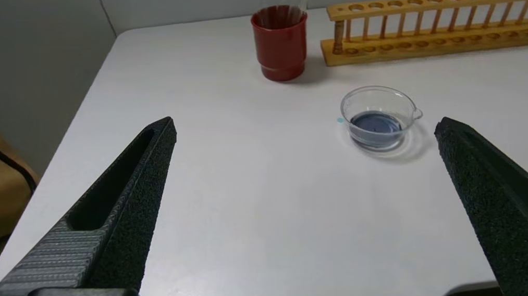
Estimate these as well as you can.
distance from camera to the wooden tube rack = 55.0 centimeters
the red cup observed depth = 46.4 centimeters
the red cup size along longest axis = 11.2 centimeters
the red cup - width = 7.3 centimeters
